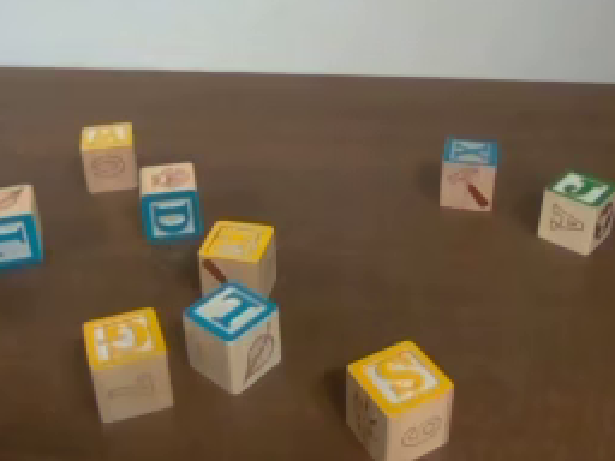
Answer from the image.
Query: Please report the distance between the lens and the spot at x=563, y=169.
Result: Estimated at 50.3cm.
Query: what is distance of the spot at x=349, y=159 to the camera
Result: Looks like 51.9cm.
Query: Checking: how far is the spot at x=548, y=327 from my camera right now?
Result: About 37.7cm from the camera.
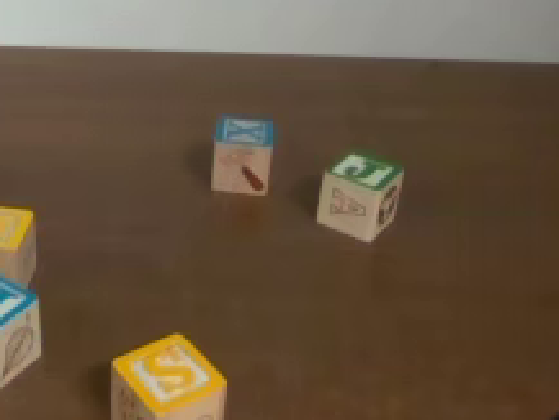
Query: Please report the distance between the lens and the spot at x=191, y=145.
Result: Estimated at 51.4cm.
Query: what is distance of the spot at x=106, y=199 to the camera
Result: Looks like 45.3cm.
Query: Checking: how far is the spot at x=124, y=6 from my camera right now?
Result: About 60.9cm from the camera.
